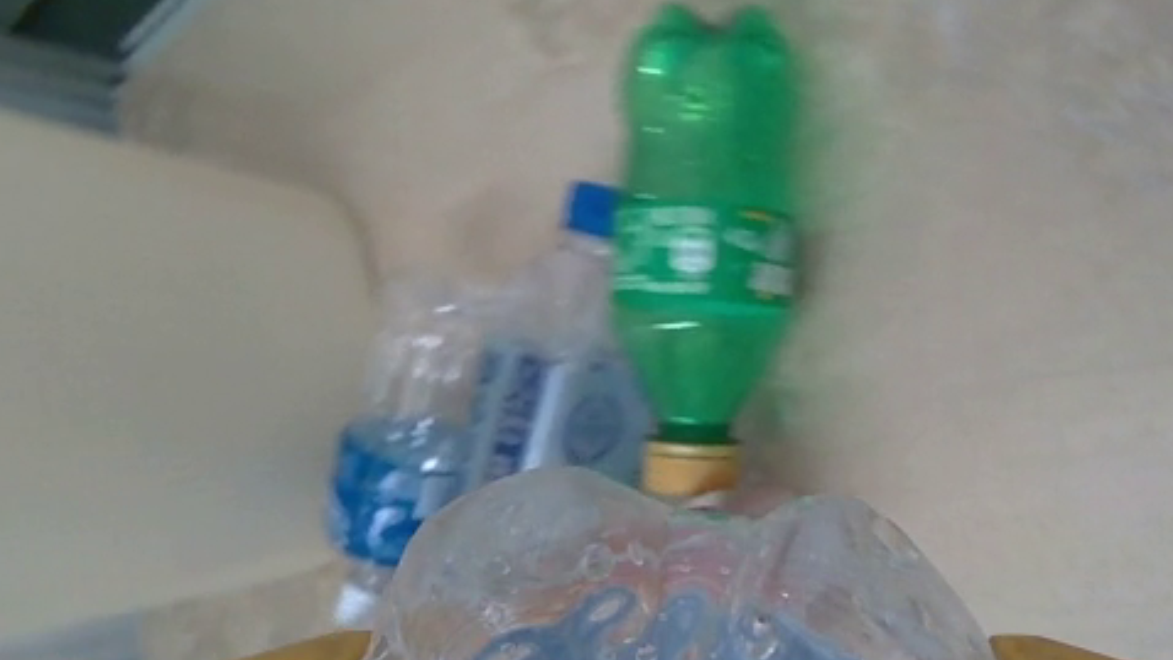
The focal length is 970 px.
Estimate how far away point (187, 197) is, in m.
0.443
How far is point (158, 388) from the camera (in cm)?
39.3
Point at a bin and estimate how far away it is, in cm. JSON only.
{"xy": [99, 364], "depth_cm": 37.7}
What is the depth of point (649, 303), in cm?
30.6
